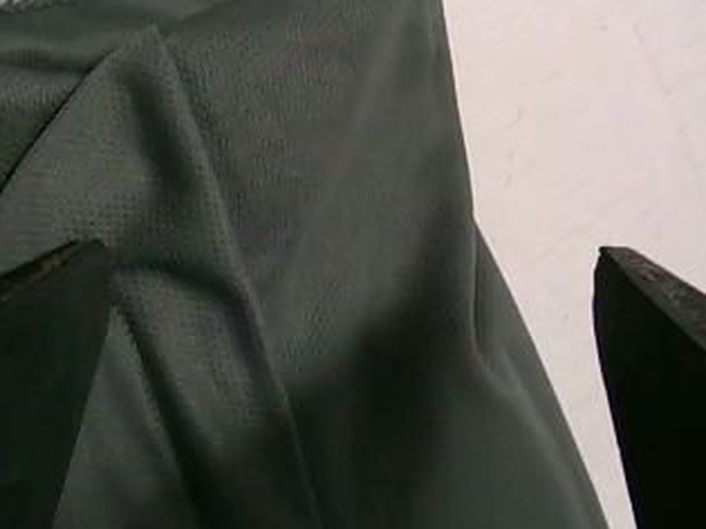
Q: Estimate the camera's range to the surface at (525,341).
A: 0.228 m
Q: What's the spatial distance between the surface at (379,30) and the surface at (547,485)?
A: 0.114 m
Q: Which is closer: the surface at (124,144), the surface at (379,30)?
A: the surface at (124,144)
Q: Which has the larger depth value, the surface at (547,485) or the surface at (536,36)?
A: the surface at (536,36)
